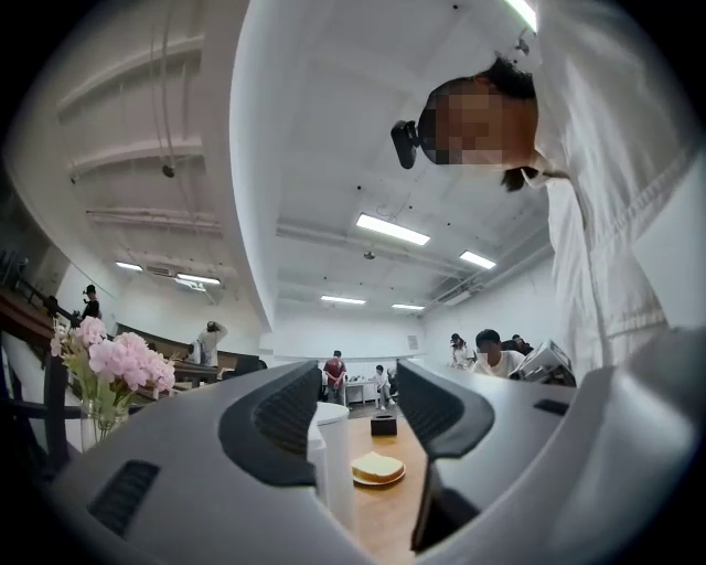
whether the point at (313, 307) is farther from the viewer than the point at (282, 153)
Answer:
Yes.
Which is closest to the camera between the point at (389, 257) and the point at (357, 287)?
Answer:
The point at (389, 257).
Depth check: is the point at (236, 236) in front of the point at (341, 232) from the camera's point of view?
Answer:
Yes.
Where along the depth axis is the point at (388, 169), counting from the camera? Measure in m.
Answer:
Approximately 2.25 m.
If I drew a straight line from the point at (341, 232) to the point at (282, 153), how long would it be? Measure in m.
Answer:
Approximately 1.78 m.
